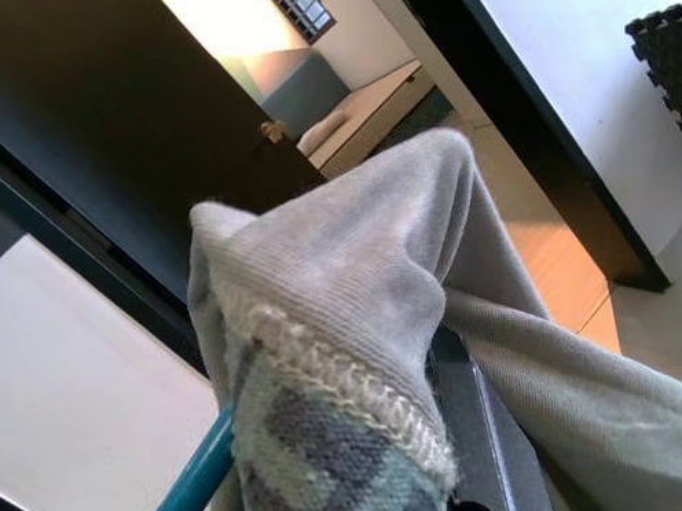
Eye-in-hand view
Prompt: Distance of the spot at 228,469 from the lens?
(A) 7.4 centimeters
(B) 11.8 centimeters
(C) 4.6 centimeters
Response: (A) 7.4 centimeters

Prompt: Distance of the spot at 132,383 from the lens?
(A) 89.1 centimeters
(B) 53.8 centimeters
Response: (A) 89.1 centimeters

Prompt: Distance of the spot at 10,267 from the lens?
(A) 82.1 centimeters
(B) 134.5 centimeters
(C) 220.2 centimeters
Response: (A) 82.1 centimeters

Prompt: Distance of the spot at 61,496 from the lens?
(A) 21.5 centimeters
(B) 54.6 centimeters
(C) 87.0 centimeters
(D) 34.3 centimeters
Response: (C) 87.0 centimeters

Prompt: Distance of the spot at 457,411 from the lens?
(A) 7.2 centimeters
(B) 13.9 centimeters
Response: (A) 7.2 centimeters

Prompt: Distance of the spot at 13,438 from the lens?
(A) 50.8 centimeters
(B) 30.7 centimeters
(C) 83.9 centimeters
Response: (C) 83.9 centimeters

